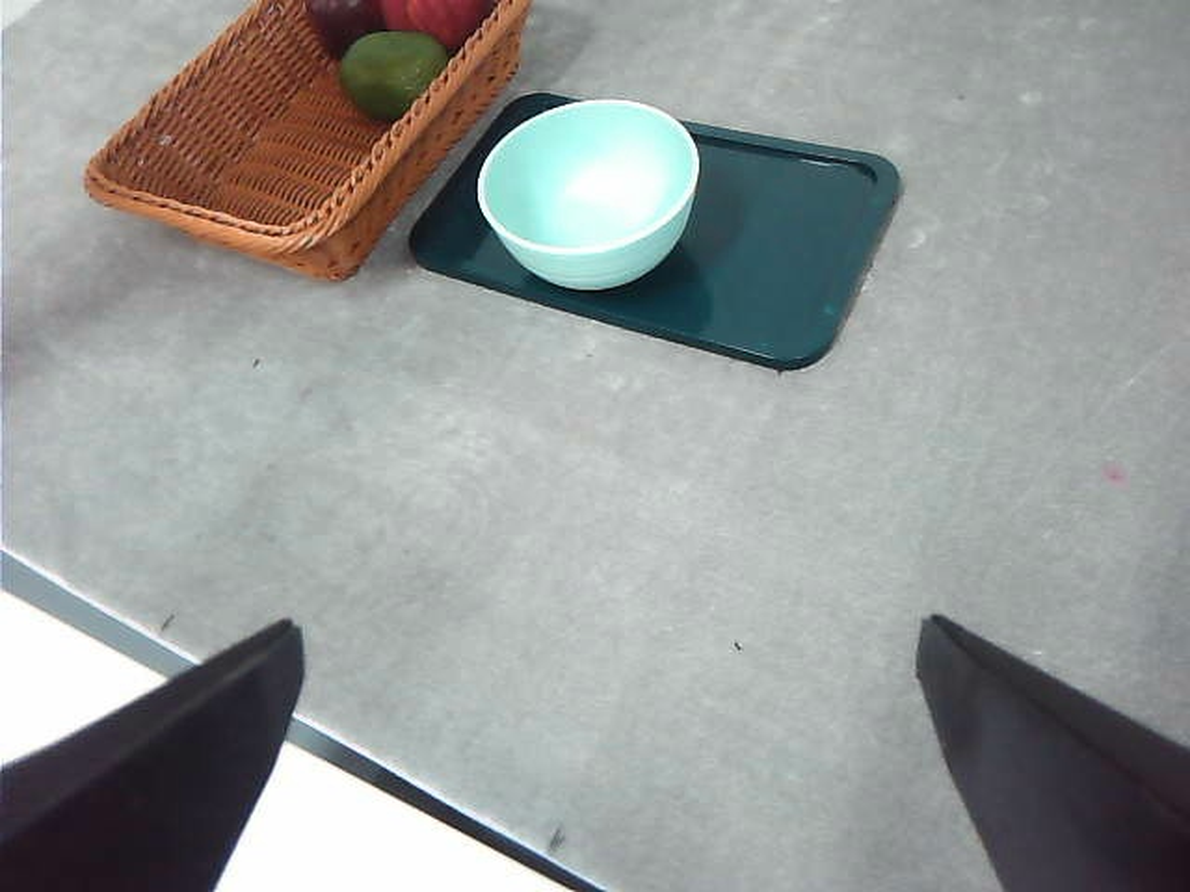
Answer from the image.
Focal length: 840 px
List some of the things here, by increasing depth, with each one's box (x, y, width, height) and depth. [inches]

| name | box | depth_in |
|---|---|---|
| dark green tray | [411, 93, 489, 277] | 18.9 |
| mint green bowl | [478, 100, 221, 190] | 19.8 |
| green avocado | [340, 32, 108, 89] | 21.0 |
| brown wicker basket | [86, 0, 446, 279] | 23.1 |

